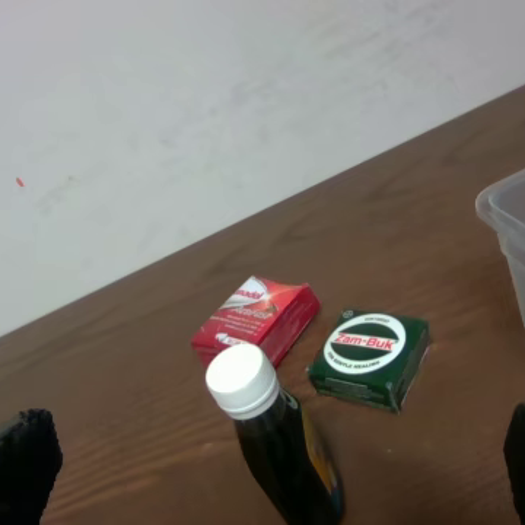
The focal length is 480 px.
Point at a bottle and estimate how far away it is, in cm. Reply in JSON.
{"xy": [290, 465], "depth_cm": 22.3}
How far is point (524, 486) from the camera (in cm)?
8.9
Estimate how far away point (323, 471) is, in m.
0.245
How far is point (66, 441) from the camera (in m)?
0.412
